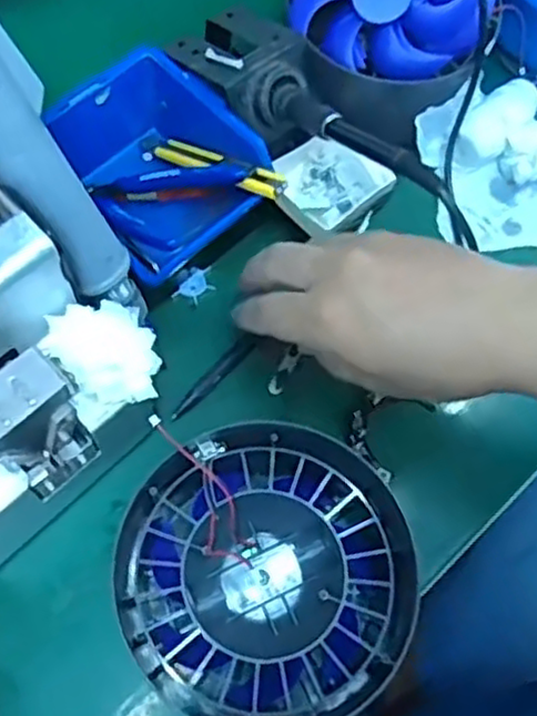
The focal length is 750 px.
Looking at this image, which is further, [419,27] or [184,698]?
[419,27]

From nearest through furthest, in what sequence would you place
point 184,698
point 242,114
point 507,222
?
1. point 184,698
2. point 242,114
3. point 507,222

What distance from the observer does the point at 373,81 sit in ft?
1.552

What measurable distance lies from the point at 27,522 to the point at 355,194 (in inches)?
11.20

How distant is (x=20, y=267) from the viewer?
31.6 centimetres

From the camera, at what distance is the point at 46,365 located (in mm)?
346

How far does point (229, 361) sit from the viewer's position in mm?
456

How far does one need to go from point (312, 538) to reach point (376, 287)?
13.4cm

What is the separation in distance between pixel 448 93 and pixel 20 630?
1.345ft

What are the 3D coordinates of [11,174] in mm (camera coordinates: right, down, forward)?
(-118, -84, 336)

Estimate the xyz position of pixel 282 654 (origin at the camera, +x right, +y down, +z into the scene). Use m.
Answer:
(0.006, 0.137, 0.347)

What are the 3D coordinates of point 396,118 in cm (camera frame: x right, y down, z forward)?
(8.2, -15.4, 47.9)

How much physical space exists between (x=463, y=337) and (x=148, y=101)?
28.0cm

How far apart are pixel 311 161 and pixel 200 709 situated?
33.2 cm

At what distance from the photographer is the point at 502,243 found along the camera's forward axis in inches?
19.89

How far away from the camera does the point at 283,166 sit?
495 millimetres

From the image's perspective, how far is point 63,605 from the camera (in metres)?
0.394

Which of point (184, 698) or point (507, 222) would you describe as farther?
point (507, 222)

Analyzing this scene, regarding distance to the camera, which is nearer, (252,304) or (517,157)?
(252,304)

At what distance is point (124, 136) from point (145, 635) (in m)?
0.317

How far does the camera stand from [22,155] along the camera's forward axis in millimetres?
337

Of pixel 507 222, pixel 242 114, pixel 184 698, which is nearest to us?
pixel 184 698

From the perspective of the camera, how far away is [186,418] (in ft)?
1.450
